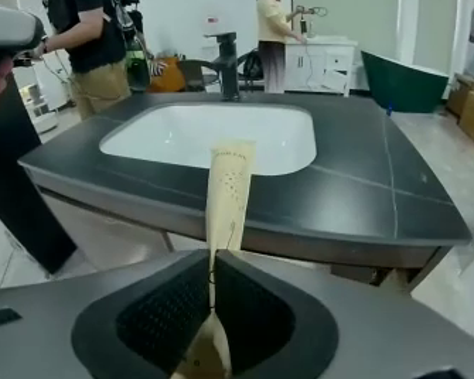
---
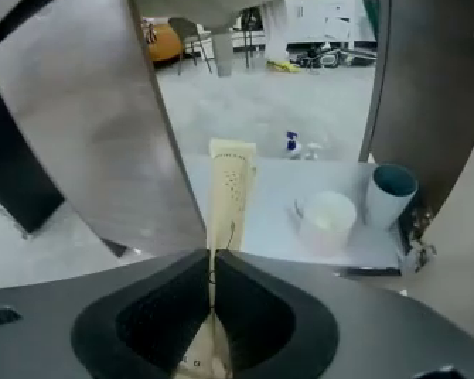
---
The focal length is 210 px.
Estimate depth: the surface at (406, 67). About 31.7 cm
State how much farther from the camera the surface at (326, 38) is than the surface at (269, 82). About 40.0 cm
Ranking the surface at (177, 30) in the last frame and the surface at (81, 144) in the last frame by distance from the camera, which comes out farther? The surface at (177, 30) in the last frame
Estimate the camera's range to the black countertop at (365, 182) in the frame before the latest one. About 27.0 cm
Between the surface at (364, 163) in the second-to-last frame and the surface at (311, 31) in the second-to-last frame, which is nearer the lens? The surface at (364, 163) in the second-to-last frame
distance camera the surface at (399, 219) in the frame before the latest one About 21.9 cm
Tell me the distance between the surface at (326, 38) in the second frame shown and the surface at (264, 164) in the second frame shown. About 240.5 cm
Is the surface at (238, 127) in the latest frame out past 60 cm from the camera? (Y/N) Y
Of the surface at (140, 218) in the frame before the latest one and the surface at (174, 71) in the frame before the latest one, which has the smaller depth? The surface at (140, 218) in the frame before the latest one
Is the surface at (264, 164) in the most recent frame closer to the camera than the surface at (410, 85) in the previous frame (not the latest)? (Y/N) Y
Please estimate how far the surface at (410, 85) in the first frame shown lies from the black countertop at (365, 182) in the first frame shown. About 271.6 cm
